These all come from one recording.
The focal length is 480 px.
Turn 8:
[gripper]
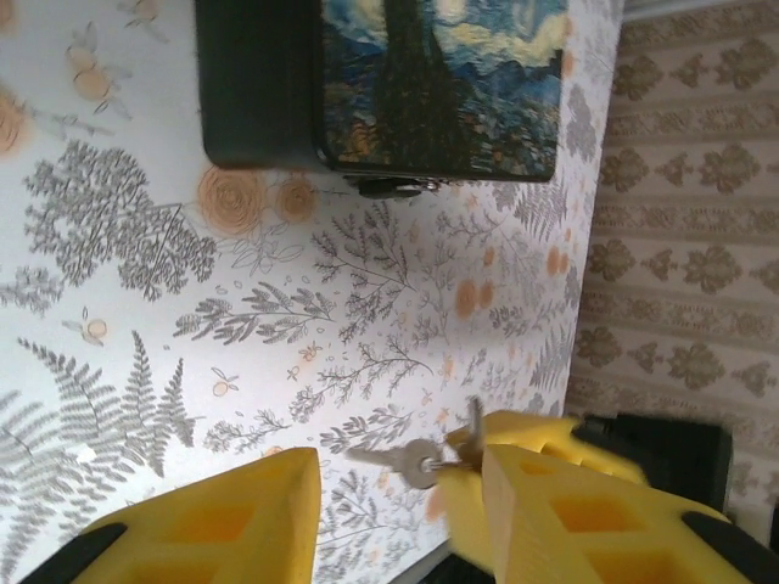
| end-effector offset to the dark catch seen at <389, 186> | 0.00 m to the left; 0.00 m up; 0.22 m forward. |
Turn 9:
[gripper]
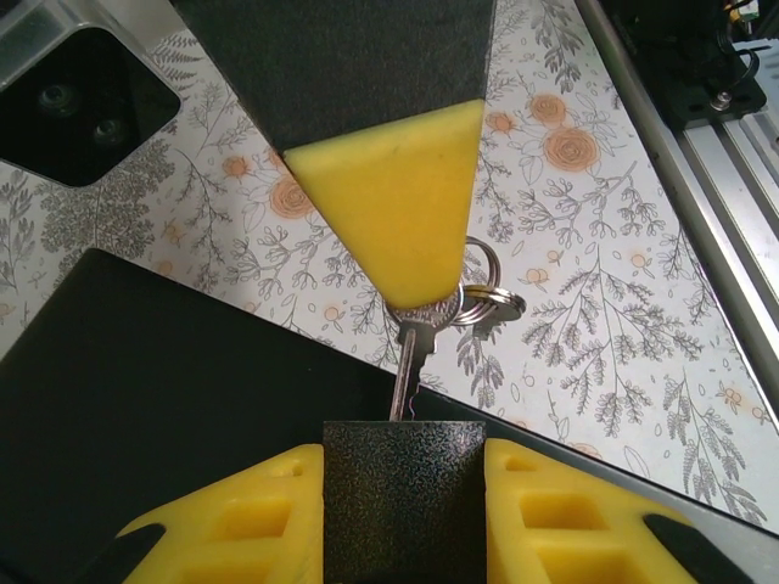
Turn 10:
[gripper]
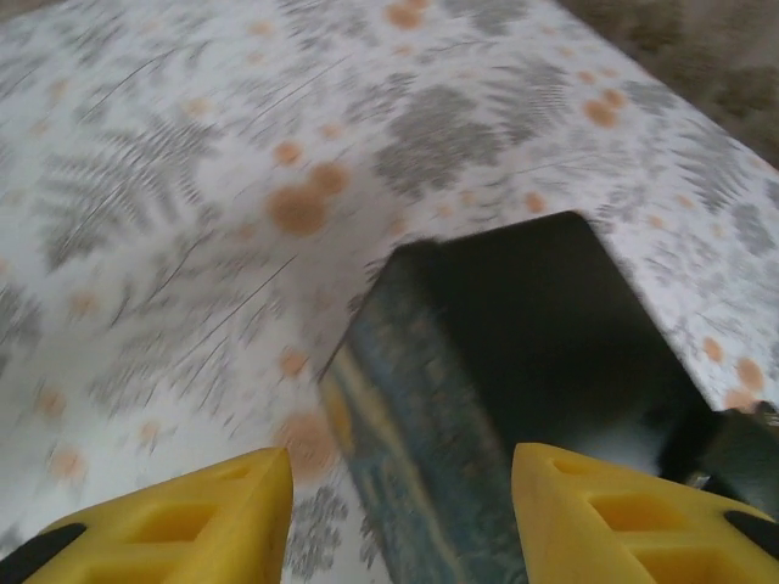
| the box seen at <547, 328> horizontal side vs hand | Right. |
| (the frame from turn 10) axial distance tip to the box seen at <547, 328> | 0.07 m. |
